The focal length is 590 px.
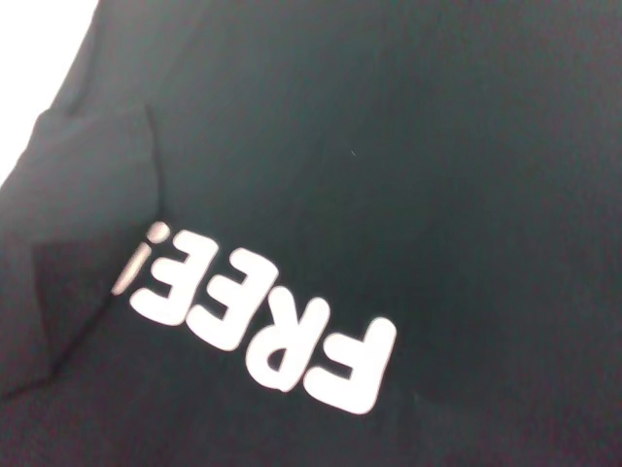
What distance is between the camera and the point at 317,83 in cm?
38.4

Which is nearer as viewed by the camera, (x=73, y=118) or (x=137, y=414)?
(x=137, y=414)

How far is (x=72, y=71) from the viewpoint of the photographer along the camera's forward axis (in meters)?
0.465

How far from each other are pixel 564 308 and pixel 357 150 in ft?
0.476

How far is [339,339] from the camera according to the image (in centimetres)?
29.3

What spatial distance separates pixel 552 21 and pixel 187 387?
29.5 centimetres

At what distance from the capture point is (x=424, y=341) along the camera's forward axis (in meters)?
0.281

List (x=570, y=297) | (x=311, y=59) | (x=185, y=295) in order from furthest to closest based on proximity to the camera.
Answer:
1. (x=311, y=59)
2. (x=185, y=295)
3. (x=570, y=297)

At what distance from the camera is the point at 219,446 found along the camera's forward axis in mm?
284

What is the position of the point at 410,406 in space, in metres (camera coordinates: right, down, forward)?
(0.042, 0.078, 0.268)

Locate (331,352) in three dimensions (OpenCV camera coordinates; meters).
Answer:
(0.007, 0.058, 0.291)

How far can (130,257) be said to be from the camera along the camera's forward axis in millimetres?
357

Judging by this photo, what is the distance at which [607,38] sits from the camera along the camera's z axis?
33.6 cm

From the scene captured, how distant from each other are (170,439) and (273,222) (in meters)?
0.127

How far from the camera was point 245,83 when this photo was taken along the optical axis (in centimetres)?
40.3

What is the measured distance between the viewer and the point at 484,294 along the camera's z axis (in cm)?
28.4

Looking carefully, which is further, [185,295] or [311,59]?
[311,59]

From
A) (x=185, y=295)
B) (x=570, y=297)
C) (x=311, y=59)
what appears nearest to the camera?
(x=570, y=297)

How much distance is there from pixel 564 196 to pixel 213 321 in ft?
0.633

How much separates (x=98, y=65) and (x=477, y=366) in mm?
361

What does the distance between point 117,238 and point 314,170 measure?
130 millimetres

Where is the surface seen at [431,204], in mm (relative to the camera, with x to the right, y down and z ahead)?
(61, -16, 317)
